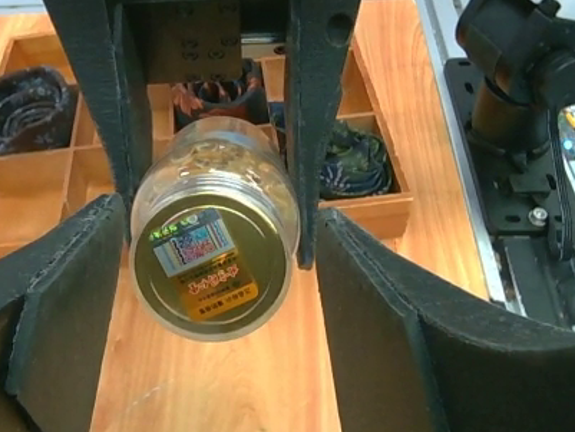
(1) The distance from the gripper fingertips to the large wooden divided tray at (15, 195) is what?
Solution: I'd put it at 38.7 cm.
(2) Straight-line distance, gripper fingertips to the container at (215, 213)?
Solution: My estimate: 1.8 cm.
